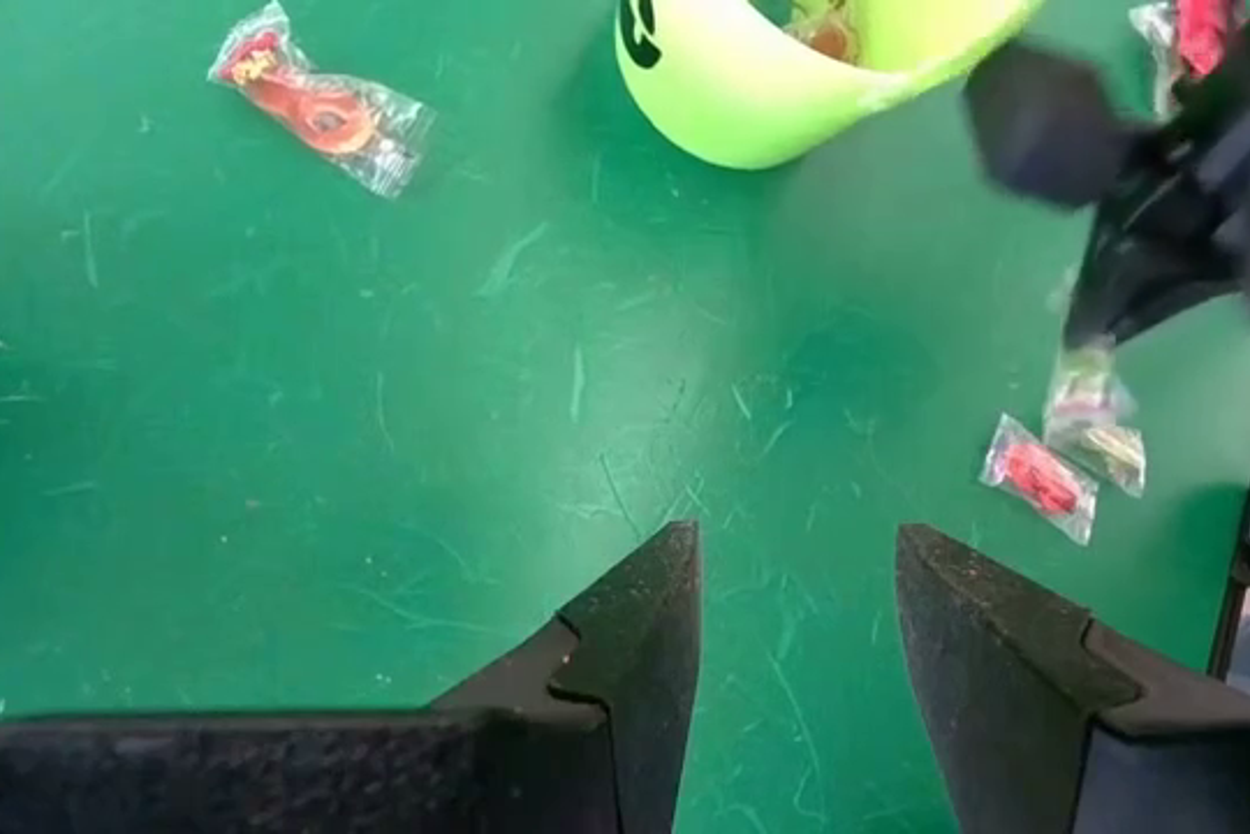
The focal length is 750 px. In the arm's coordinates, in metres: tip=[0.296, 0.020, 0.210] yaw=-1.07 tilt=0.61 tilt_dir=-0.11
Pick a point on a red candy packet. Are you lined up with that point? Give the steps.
Red candy packet: pixel (364, 126)
Spot straight below the gripper: (567, 538)
Gap right in the image ~ -0.084 m
Gap up in the image ~ 0.155 m
Image right, in the arm's axes = (cos(yaw), sin(yaw)) = (cos(-1.07), sin(-1.07)) = (0.480, -0.877)
Image up, in the arm's axes = (-sin(yaw), cos(yaw)) = (0.877, 0.480)
Move = gap right * image right + gap up * image up = -0.084 * (0.480, -0.877) + 0.155 * (0.877, 0.480) = (0.096, 0.148) m
New position = tip + move = (0.296, 0.020) + (0.096, 0.148) = (0.392, 0.168) m
Distance to move = sqrt(0.096**2 + 0.148**2) = 0.176 m
Lined up (within 0.02 m)? 0.176 >= 0.02, so no
